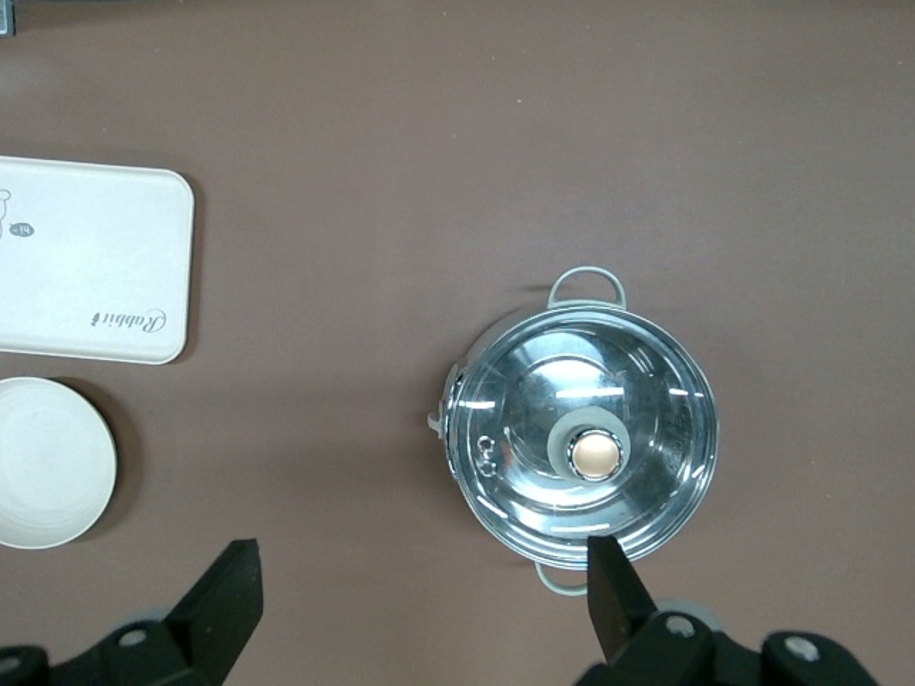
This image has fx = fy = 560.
gripper to the pot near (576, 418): go left or go right? Answer in a sentence.
That's right.
Would a 20 centimeters advance of the TCP along its approach vector fall short of the pot? Answer yes or no.
yes
